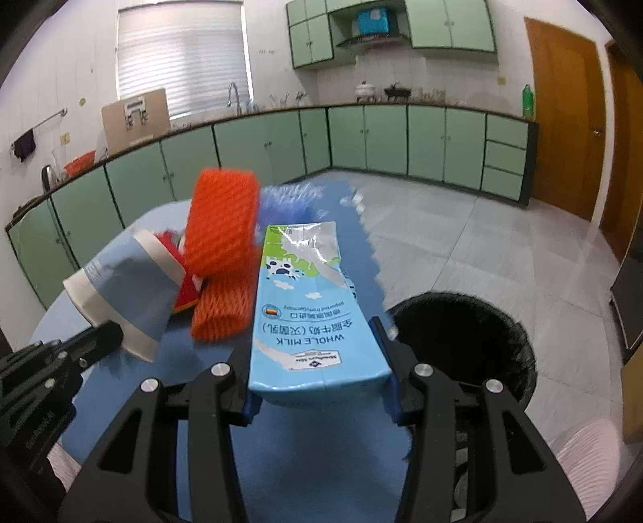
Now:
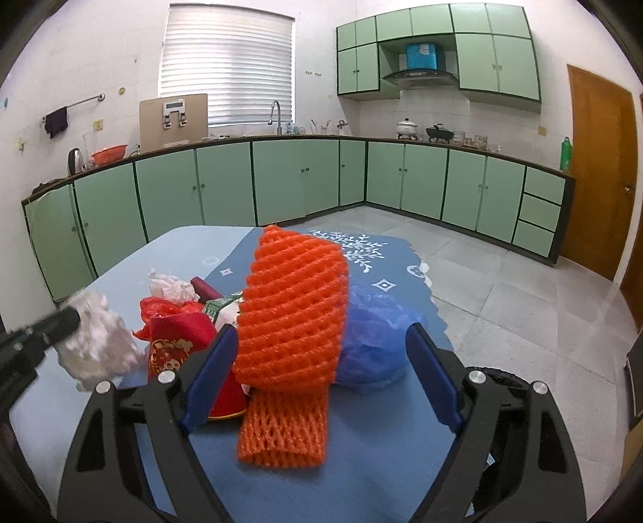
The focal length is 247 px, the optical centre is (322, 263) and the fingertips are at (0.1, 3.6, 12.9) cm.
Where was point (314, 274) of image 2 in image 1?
[232, 190]
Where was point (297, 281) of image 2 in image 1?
[221, 196]
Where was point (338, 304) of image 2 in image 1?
[248, 204]
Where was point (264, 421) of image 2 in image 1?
[207, 301]
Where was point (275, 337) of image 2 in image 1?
[206, 233]
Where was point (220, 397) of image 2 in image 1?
[179, 291]
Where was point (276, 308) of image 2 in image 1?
[209, 213]
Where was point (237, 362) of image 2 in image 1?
[186, 255]
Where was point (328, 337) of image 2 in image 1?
[240, 224]
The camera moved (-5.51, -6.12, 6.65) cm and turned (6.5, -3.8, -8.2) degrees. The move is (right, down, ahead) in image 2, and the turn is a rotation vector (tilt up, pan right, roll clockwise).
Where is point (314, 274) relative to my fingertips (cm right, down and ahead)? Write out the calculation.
Match in image 1: (232, 190)
Lens distortion: too large to triangulate
Estimated depth ≈ 15.1 cm
Right of the camera = (x - centre x) × depth / focal length = (314 - 322) × 15.1 / 247 = -0.5 cm
Down from the camera = (y - centre y) × depth / focal length = (274 - 263) × 15.1 / 247 = 0.7 cm
From the fingertips = (right, down, depth) - fingertips = (-0.5, 0.7, 15.1) - (0.1, 3.6, 12.9) = (-0.6, -2.9, 2.2) cm
Between the fingers? no
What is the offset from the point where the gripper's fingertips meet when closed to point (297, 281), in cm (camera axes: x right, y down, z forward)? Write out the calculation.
Match in image 1: (221, 196)
Lens distortion: too large to triangulate
Estimated depth ≈ 14.8 cm
Right of the camera = (x - centre x) × depth / focal length = (297 - 322) × 14.8 / 247 = -1.5 cm
Down from the camera = (y - centre y) × depth / focal length = (281 - 263) × 14.8 / 247 = 1.1 cm
From the fingertips = (right, down, depth) - fingertips = (-1.5, 1.1, 14.8) - (0.1, 3.6, 12.9) = (-1.6, -2.5, 1.9) cm
Between the fingers? no
